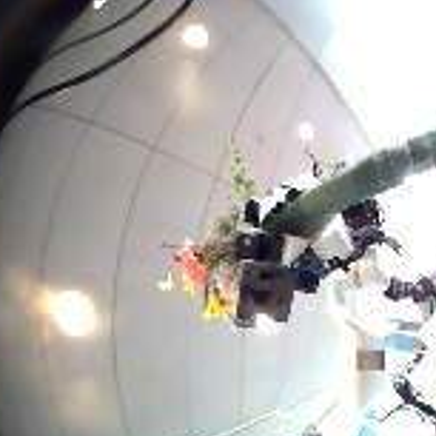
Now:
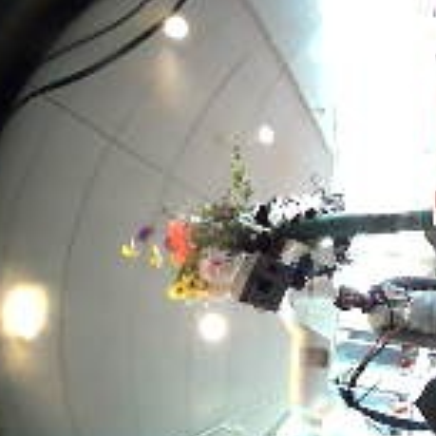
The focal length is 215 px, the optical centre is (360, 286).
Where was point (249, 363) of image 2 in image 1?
[301, 353]
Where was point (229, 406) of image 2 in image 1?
[280, 394]
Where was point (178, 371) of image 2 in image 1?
[232, 361]
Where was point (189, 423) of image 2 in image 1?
[241, 409]
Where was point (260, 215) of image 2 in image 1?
moved
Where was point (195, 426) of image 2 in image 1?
[246, 412]
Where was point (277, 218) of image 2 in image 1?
moved
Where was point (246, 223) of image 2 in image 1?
moved
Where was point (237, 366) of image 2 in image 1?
[290, 355]
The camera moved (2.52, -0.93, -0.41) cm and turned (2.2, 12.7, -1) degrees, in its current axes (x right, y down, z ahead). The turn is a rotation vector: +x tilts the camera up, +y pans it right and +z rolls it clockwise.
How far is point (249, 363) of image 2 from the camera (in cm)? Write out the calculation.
Same point in image 1: (301, 353)
Lens distortion: too large to triangulate
Estimated depth ~ 238.1 cm
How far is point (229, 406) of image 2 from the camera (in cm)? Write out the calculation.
Same point in image 1: (280, 394)
Lens distortion: too large to triangulate
Estimated depth ~ 198.3 cm
